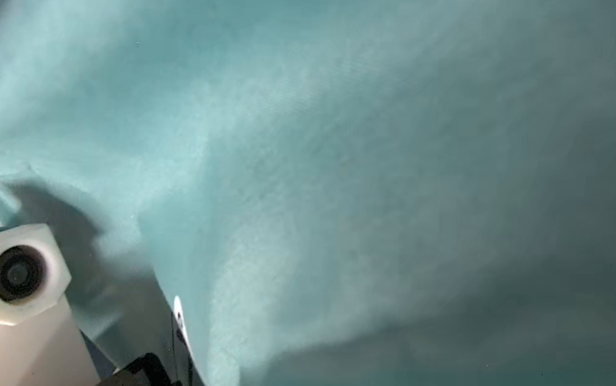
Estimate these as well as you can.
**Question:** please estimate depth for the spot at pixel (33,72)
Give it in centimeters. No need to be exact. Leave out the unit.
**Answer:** 7

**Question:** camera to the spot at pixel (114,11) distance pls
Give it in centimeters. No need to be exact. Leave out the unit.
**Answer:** 6

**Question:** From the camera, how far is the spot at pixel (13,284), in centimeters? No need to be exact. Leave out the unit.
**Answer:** 13

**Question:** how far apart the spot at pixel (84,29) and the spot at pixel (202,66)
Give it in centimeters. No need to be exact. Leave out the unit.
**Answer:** 2

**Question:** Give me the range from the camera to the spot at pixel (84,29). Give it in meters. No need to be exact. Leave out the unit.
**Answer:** 0.06

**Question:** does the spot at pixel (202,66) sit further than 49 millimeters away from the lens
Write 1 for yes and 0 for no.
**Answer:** 1

